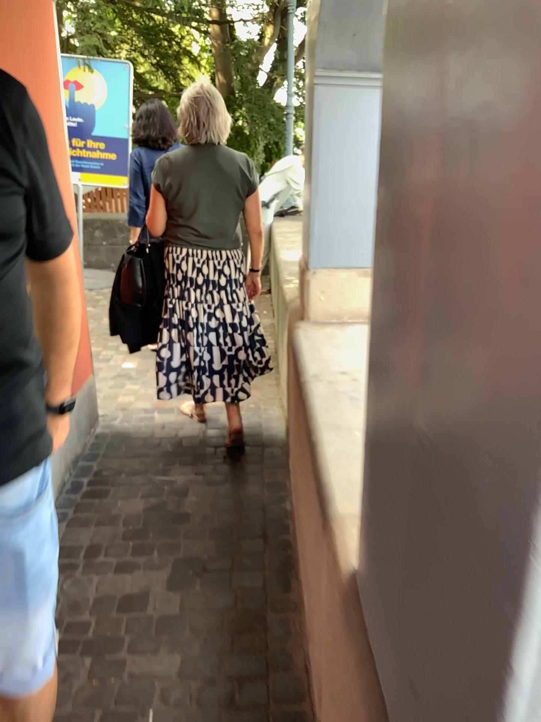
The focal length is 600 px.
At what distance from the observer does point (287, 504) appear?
2.46 metres

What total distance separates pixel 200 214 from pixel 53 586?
186 cm

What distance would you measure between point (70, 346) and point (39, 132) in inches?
16.0

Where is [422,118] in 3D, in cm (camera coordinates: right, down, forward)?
(15, -23, 60)

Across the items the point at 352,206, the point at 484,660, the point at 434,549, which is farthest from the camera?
the point at 352,206

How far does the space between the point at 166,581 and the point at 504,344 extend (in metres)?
1.90

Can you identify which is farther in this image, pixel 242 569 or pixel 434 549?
pixel 242 569

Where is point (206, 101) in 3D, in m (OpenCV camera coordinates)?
(-0.27, -1.06, 2.54)

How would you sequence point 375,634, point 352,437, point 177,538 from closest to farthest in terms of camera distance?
point 375,634, point 352,437, point 177,538

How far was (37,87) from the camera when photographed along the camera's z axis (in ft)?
7.62

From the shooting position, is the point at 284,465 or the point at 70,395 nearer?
the point at 70,395

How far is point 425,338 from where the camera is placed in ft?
2.07

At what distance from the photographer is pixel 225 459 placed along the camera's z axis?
2.83m

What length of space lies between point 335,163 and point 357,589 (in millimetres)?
1765

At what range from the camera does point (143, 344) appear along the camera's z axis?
2.92 metres

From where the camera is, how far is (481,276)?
1.47 feet

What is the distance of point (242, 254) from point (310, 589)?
5.83 feet

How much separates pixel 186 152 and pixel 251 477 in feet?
4.75

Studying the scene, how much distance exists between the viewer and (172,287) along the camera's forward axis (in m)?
2.78

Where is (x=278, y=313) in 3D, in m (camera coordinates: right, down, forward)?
(0.06, -0.24, 3.55)

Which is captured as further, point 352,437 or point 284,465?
point 284,465

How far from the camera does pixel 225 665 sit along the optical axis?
1725mm

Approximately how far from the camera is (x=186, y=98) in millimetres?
2580
